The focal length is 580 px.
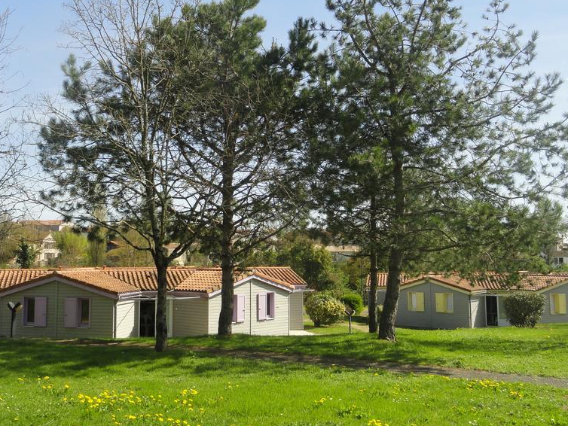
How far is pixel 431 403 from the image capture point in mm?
10674

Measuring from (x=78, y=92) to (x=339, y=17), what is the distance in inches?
351

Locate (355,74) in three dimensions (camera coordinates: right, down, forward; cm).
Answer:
(217, -420, 1740)

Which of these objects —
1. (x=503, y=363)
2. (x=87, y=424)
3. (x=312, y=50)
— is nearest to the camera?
(x=87, y=424)

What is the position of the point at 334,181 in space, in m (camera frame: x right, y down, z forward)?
(1.55, -0.99, 17.76)

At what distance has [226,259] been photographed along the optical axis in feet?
68.4

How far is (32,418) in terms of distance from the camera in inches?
364

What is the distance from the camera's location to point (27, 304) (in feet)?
89.2

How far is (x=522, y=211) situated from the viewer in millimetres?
17469

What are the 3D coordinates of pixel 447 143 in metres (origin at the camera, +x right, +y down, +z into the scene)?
(4.92, -2.11, 17.55)

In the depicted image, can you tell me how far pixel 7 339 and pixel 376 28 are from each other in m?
18.4

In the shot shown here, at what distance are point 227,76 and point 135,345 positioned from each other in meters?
9.79

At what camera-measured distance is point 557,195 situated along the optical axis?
59.1 ft

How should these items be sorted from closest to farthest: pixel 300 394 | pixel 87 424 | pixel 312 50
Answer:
pixel 87 424, pixel 300 394, pixel 312 50

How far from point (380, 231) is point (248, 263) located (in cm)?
771

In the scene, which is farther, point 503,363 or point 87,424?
point 503,363

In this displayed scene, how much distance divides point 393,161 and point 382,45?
12.5 feet

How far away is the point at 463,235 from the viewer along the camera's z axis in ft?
57.5

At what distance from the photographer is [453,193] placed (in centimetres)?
1812

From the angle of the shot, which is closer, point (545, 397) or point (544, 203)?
point (545, 397)

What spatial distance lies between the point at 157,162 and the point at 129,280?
45.6 ft

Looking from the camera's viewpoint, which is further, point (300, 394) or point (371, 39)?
point (371, 39)

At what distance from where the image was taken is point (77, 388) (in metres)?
11.7
